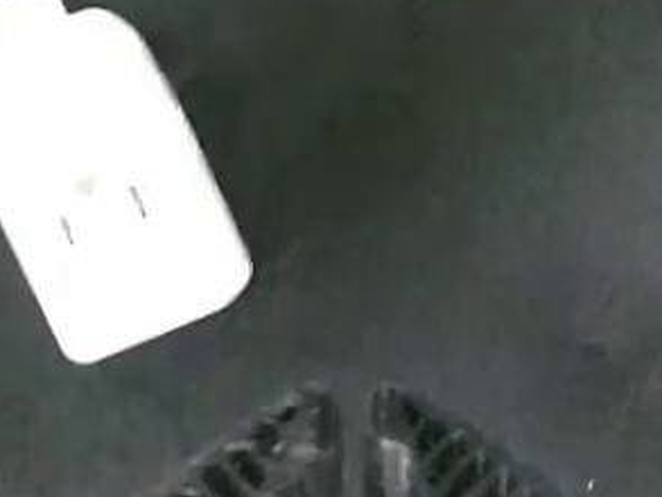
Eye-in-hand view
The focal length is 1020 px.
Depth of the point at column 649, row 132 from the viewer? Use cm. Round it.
18cm from the camera.
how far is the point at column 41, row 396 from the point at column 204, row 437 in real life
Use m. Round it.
About 0.03m apart.
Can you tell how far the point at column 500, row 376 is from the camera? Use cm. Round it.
19cm from the camera.
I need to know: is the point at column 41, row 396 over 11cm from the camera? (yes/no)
yes
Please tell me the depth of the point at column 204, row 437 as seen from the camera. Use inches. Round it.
Roughly 7in.
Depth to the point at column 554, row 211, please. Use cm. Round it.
18cm.
